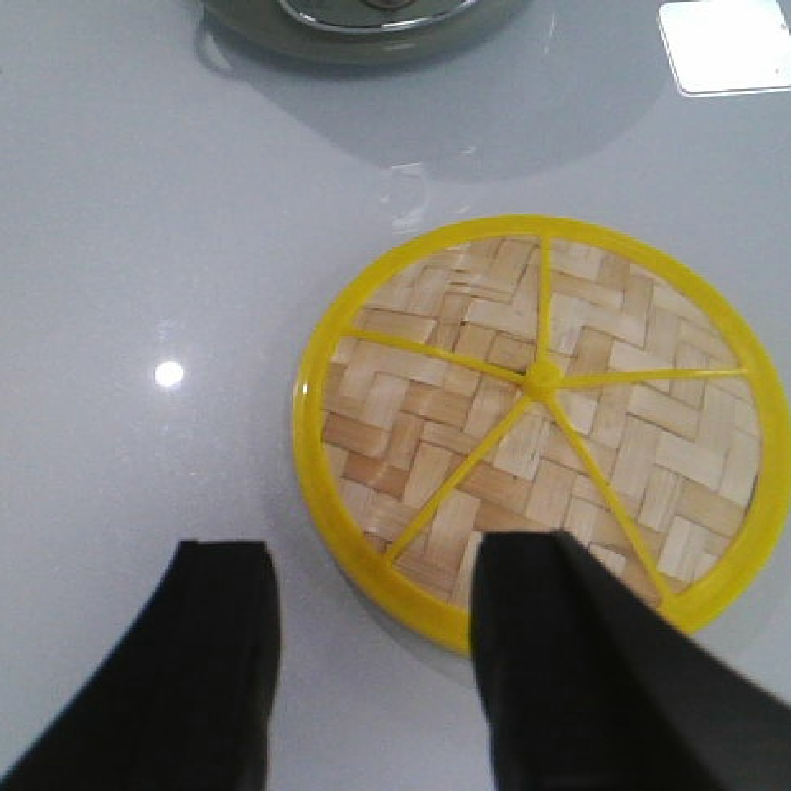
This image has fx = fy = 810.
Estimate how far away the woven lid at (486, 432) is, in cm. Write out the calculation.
Real size ≈ 21.8 cm
Opposite edges: (295, 451), (784, 405)
Apparent size = √((784 − 295)² + (451 − 405)²) = 491 px
Depth = focal length × real size ÷ apparent size = 810 × 21.8 ÷ 491 = 36.0 cm
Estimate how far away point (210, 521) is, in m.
0.371
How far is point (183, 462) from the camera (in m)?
0.385
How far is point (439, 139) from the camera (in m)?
0.472
